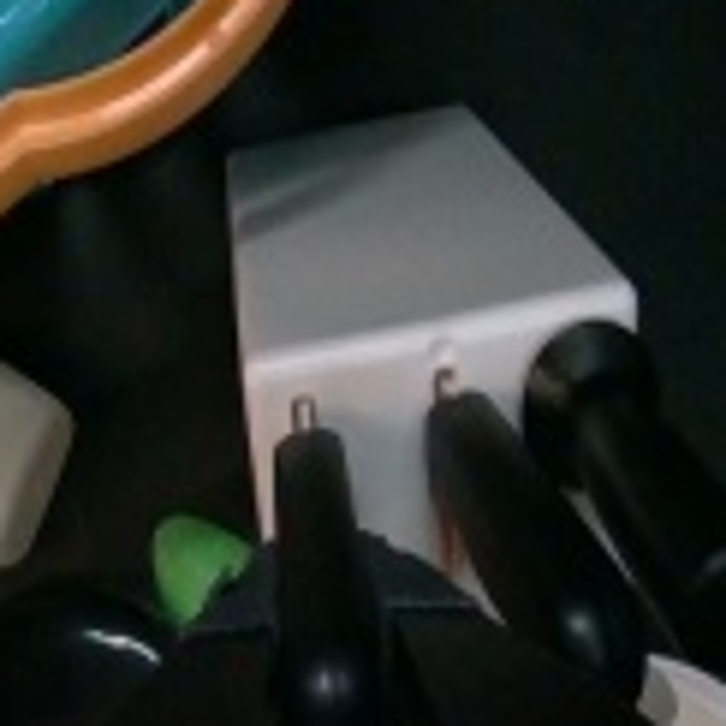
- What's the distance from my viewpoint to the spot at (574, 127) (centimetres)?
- 32.7 cm, roughly.
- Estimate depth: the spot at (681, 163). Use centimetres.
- Somewhere near 32.7 cm.
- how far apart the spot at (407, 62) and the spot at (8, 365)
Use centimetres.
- My estimate is 15.3 cm.
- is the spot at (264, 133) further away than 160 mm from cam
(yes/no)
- yes
